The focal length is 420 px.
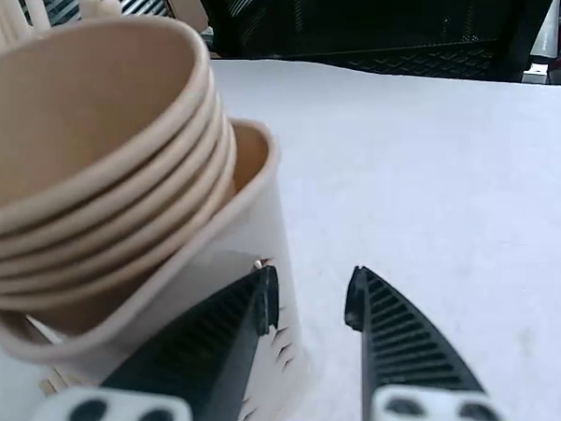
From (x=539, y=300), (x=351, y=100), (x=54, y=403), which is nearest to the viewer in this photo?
(x=54, y=403)

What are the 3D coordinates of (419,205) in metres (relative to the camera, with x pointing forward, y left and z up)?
(0.283, -0.093, 0.003)

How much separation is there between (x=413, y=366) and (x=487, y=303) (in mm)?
173

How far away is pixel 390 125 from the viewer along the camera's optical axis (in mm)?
330

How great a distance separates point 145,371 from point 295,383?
0.153 metres

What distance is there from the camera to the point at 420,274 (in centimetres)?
25.4

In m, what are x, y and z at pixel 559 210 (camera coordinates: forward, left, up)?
(0.265, -0.174, 0.000)

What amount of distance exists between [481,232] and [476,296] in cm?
4.4

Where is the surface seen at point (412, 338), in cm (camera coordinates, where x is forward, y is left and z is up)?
(9.9, -3.1, -3.0)

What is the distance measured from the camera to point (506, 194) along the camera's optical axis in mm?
278

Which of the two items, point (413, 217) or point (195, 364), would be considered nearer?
point (195, 364)

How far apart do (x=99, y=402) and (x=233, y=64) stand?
14.93 inches

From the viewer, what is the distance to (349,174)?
310 mm

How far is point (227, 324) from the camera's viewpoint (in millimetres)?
106

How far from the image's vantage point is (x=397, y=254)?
10.47 inches

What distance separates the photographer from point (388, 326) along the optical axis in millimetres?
104

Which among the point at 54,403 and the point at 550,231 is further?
the point at 550,231

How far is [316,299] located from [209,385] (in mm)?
176

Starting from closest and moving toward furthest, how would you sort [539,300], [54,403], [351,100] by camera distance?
[54,403]
[539,300]
[351,100]

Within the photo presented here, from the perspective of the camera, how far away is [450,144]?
0.310 meters

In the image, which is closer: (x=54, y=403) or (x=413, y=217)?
(x=54, y=403)

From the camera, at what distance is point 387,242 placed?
0.272m
